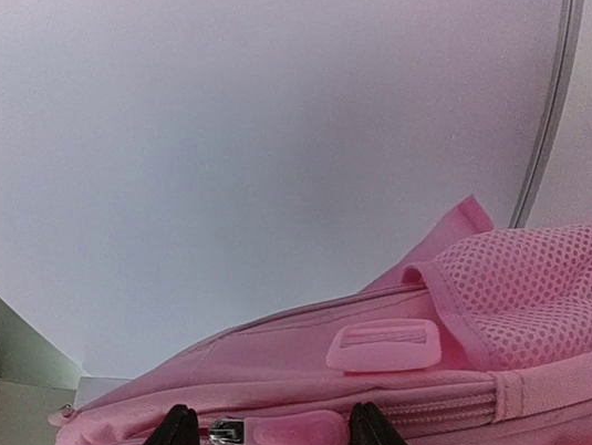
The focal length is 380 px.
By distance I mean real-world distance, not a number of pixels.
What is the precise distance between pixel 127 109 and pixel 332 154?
217 millimetres

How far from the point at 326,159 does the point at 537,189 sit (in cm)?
24.3

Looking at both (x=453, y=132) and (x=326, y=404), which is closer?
(x=326, y=404)

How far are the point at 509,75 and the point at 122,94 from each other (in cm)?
38.0

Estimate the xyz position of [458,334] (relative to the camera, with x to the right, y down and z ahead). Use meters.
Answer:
(0.055, 0.037, 0.116)

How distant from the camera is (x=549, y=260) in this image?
129mm

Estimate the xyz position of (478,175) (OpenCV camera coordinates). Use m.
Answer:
(0.214, -0.055, 0.410)

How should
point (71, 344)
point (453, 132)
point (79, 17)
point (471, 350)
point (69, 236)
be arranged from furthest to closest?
point (71, 344)
point (69, 236)
point (453, 132)
point (79, 17)
point (471, 350)

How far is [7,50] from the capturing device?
279mm

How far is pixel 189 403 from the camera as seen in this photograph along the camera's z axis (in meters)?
0.106

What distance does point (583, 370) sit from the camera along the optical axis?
0.086 meters

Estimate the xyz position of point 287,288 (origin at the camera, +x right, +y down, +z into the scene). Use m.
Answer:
(-0.013, 0.100, 0.575)

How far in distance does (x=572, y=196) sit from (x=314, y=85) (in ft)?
0.862

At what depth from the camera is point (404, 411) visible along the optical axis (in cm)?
9.0

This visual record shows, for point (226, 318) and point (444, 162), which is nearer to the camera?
point (444, 162)

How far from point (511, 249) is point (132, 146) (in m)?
0.370

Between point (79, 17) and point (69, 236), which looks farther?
point (69, 236)

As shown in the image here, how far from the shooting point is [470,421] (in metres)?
0.086

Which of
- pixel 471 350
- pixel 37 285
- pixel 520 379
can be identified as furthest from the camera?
pixel 37 285

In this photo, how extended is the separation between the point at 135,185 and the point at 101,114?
0.101 metres

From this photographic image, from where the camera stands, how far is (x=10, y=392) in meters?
1.149

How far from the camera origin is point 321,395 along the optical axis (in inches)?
3.77

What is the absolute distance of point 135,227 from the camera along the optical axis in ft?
1.553
